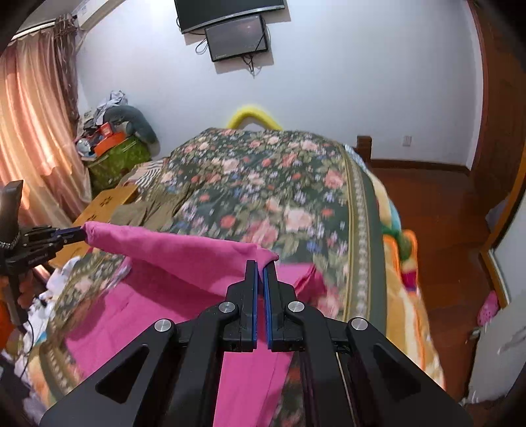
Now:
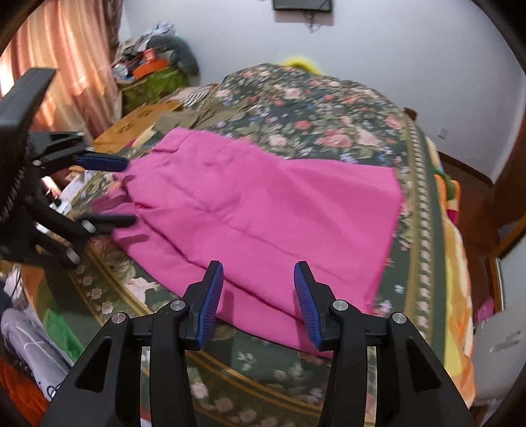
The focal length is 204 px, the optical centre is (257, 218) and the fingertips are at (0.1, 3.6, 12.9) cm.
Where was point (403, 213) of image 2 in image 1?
[331, 312]
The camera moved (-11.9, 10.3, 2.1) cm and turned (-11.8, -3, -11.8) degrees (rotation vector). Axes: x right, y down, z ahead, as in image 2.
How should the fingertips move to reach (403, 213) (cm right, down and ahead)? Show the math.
Match in image 1: (331, 312)
Lens distortion: too large to triangulate
Depth by eye ~ 23.4 cm
Right of the camera ~ 20.6 cm
Down from the camera ~ -0.7 cm
Offset = (right, down, depth) - fingertips = (20.6, -0.7, 23.4) - (0.1, 3.6, 12.9) = (20.5, -4.3, 10.5) cm
Between the fingers? no
